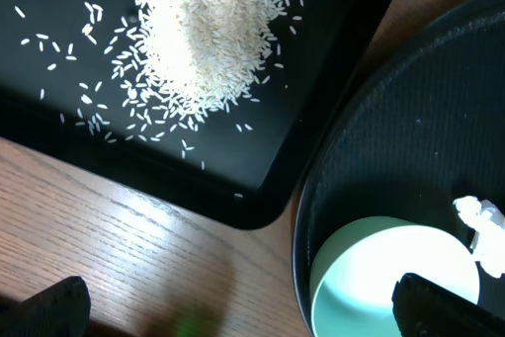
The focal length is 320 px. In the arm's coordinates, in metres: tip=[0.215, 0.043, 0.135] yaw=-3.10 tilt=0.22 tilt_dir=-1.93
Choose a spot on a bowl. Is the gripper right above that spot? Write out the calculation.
Bowl: at (381, 247)
Going straight down, the gripper lands at: (224, 173)
Offset right in the image ≈ 0.125 m
Offset up in the image ≈ -0.059 m
Image right, in the arm's axes = (cos(yaw), sin(yaw)) = (cos(-3.10), sin(-3.10)) = (-0.999, -0.042)
Image up, in the arm's axes = (-sin(yaw), cos(yaw)) = (0.042, -0.999)
Move = offset right × image right + offset up × image up = 0.125 × (-0.999, -0.042) + (-0.059) × (0.042, -0.999) = (-0.127, 0.054) m
New position = tip + move = (0.215, 0.043) + (-0.127, 0.054) = (0.088, 0.097) m
Distance to move = √((-0.127)² + 0.054²) = 0.138 m
Lined up (within 0.02 m)? 0.138 ≥ 0.02, so no
